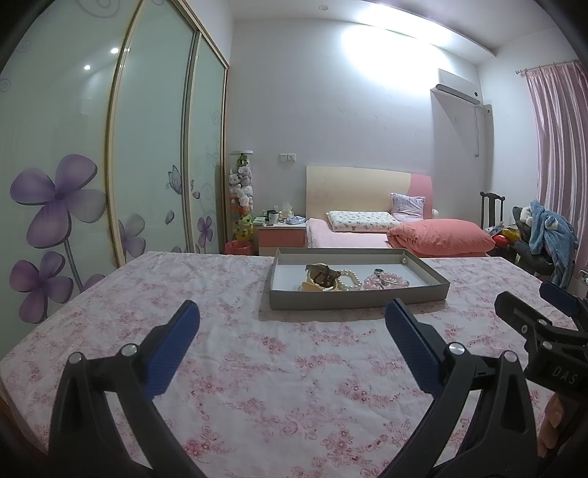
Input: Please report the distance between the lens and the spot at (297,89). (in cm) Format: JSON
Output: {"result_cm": 205.0}
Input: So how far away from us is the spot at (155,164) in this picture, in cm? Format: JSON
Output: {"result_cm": 108.6}
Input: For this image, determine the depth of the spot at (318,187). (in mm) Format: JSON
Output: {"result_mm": 2263}
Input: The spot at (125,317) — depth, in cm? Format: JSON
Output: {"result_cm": 27.3}
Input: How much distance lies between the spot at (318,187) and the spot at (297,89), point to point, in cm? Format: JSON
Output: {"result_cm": 112.9}
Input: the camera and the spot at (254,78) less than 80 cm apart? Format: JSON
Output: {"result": false}
